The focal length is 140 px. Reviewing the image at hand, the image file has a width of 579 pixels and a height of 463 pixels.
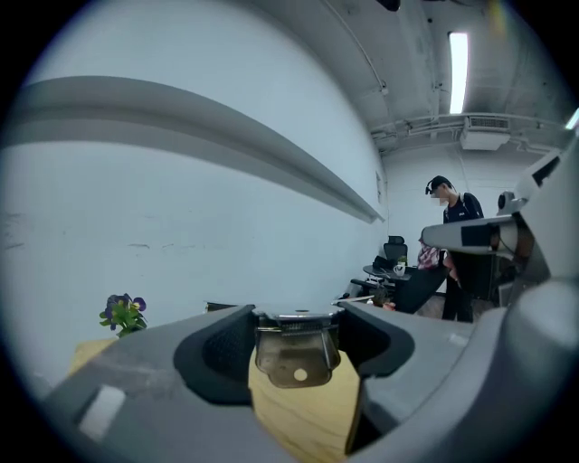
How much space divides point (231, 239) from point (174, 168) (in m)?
0.357

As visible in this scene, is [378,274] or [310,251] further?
[378,274]

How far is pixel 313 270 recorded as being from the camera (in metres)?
0.966

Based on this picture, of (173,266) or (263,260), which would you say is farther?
(263,260)

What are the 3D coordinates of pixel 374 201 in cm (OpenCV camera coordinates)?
(113.9, -46.2, 172.1)

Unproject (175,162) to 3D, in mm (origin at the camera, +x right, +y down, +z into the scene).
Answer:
(-431, -264, 374)

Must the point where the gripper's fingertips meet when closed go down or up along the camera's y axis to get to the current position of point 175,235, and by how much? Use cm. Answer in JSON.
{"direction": "up", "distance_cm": 4.8}

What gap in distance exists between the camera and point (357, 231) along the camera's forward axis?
5.381 ft

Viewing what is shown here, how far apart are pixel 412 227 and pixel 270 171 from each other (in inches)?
114.88

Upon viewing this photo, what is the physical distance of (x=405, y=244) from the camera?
210.4 cm

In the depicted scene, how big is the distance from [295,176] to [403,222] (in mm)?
2685

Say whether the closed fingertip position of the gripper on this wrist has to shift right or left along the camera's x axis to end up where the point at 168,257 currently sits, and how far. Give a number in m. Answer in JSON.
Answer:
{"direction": "left", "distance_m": 0.443}

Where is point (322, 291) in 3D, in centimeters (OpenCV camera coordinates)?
(24.7, 47.6, 106.6)

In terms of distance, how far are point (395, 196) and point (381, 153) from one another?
3.493ft

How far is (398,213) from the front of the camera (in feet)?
7.842

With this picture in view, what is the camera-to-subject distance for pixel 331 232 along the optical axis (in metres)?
1.150

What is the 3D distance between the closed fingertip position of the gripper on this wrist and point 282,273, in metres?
0.674

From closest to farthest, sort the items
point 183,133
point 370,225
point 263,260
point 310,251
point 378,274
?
point 183,133
point 263,260
point 310,251
point 378,274
point 370,225

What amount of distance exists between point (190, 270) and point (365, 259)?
209.1cm

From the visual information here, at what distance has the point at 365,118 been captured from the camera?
170.7 cm

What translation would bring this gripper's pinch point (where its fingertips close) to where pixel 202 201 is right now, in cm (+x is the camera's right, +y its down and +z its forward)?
(-35.6, -18.1, 35.3)

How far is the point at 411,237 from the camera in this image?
86.87 inches

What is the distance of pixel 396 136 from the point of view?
1.873m

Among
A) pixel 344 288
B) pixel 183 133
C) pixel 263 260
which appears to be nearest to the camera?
pixel 183 133

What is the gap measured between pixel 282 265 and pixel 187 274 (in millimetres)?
473

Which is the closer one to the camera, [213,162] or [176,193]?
[176,193]

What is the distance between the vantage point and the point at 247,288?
601 millimetres
